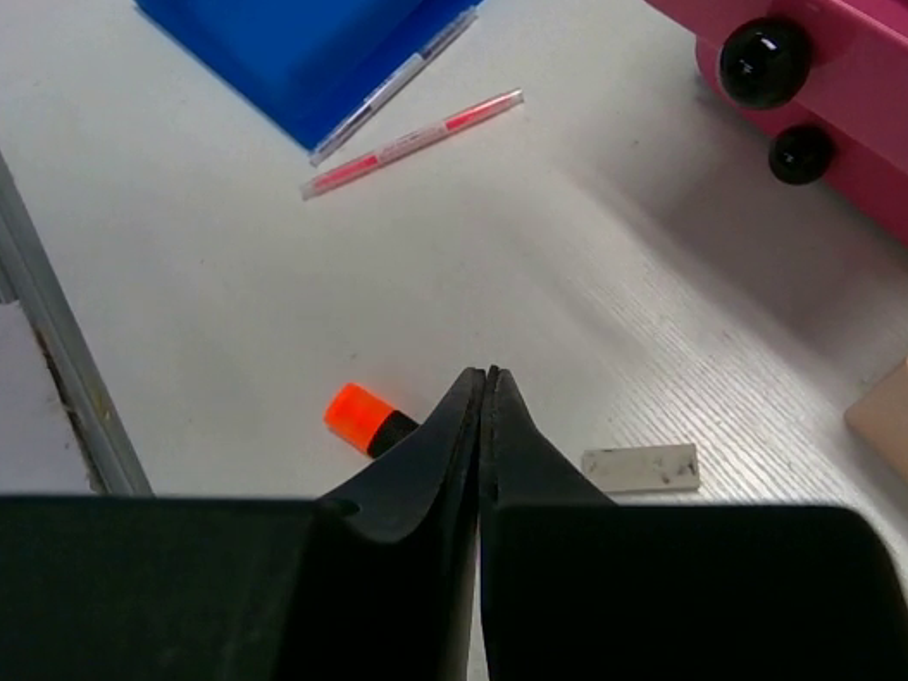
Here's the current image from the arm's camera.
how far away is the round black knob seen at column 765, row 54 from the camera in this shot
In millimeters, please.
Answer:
Approximately 221 mm.
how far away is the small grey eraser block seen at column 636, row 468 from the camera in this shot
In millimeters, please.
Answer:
Approximately 322 mm.
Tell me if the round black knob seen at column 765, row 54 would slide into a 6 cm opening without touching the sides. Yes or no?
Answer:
Yes.
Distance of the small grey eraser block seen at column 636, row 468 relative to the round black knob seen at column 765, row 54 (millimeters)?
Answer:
roughly 191 mm
